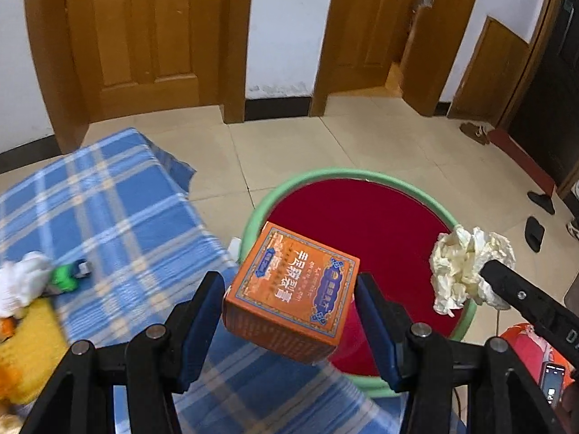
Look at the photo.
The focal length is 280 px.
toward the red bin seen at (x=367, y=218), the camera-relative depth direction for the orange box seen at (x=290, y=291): farther
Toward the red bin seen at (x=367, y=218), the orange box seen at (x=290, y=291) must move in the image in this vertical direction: up.
